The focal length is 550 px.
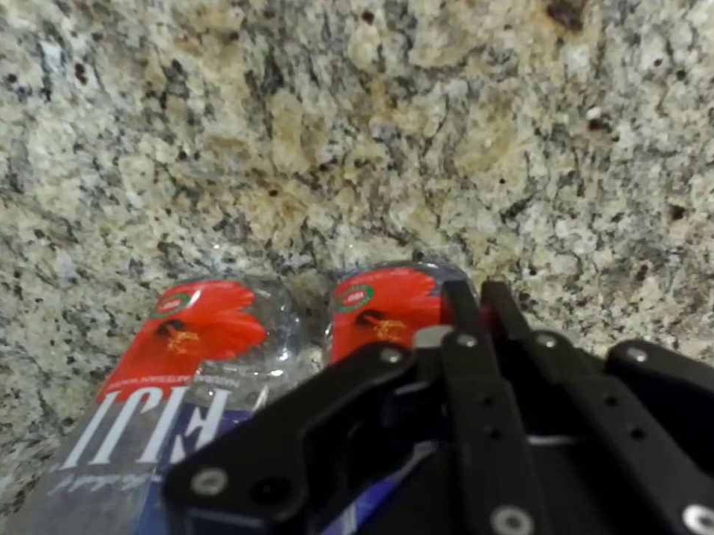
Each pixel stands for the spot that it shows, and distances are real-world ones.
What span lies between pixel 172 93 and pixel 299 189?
0.057 meters

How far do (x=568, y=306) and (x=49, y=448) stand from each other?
262 millimetres

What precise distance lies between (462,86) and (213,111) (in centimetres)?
9.1

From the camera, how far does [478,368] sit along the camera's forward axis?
11.5 centimetres

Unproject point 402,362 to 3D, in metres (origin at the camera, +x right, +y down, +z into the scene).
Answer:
(0.010, 0.021, 0.122)

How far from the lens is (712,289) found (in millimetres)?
234

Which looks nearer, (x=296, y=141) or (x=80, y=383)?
(x=296, y=141)

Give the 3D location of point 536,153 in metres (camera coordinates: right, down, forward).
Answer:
(0.069, -0.044, 0.206)

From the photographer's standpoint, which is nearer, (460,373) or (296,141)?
(460,373)

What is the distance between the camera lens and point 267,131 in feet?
0.674

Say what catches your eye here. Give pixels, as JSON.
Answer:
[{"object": "clear water bottle", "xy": [384, 308]}]

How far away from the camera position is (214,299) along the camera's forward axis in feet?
0.687

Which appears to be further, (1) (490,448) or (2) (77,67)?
(2) (77,67)

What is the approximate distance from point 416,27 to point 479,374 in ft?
0.421

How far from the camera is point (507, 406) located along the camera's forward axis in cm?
9.7

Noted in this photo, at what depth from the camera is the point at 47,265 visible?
237mm

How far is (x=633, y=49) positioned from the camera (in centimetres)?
18.7

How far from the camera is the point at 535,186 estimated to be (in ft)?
0.698
